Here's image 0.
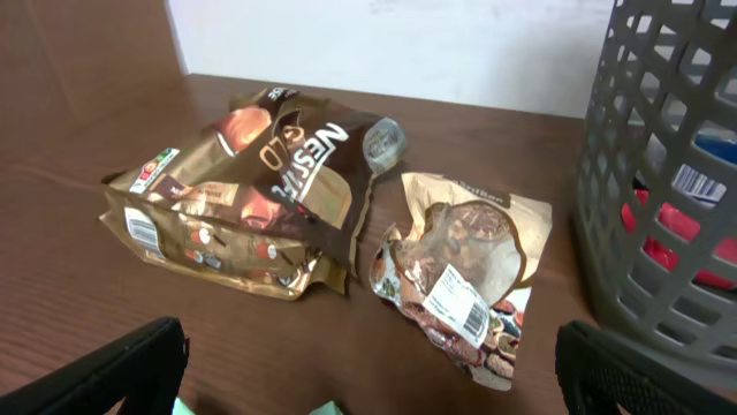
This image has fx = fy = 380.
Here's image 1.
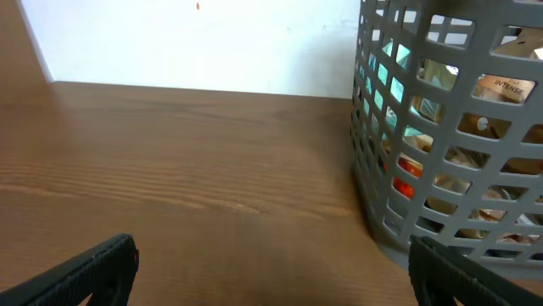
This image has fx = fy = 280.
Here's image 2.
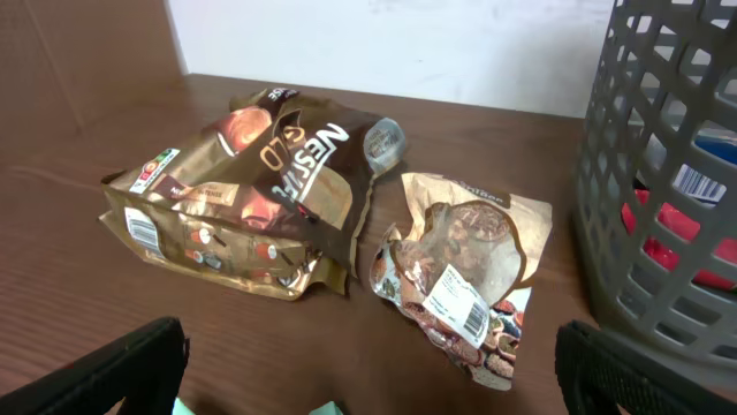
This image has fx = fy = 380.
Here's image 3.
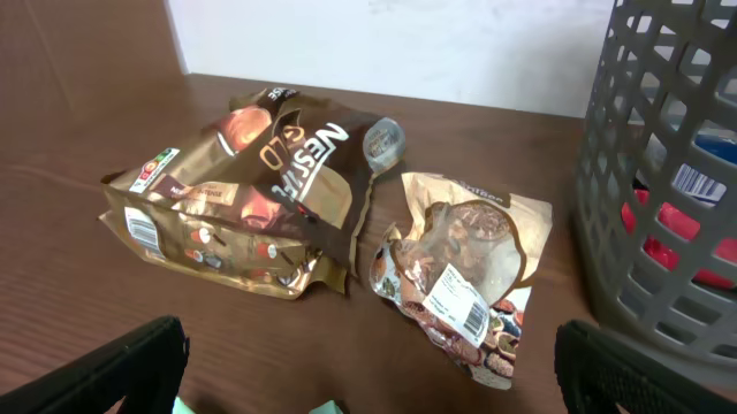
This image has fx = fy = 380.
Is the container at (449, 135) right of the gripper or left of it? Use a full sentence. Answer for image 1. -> Relative to my fingers, the container at (449, 135) is on my right.
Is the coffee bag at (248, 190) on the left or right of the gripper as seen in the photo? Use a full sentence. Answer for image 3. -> The side of the gripper that the coffee bag at (248, 190) is on is the left.
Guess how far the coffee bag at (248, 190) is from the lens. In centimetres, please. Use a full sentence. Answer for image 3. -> Relative to the camera, the coffee bag at (248, 190) sits at a depth of 27.7 cm.
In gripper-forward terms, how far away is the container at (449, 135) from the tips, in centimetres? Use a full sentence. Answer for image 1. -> Measured along the approach axis, the fingertips are short of the container at (449, 135) by 8.3 cm.
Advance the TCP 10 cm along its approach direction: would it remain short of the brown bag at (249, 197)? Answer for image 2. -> yes
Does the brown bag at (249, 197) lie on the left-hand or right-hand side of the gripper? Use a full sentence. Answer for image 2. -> To center on the brown bag at (249, 197), the arm must translate left.
